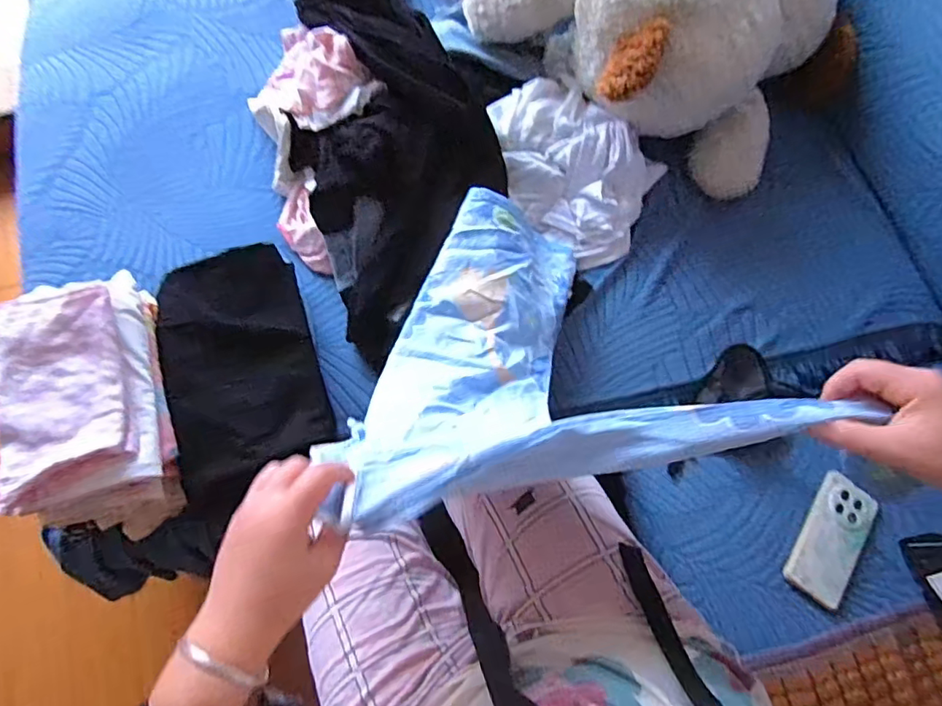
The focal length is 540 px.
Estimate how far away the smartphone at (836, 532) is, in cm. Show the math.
Edge pixels: (857, 486), (807, 596)
Actual size across the line of sight ~ 15.9 cm
Size in pixels = sqrt((857 - 807)**2 + (596 - 486)**2) = 121 px
Depth = focal length * actual size / size in pixels = 540 * 15.9 / 121 = 71.0 cm
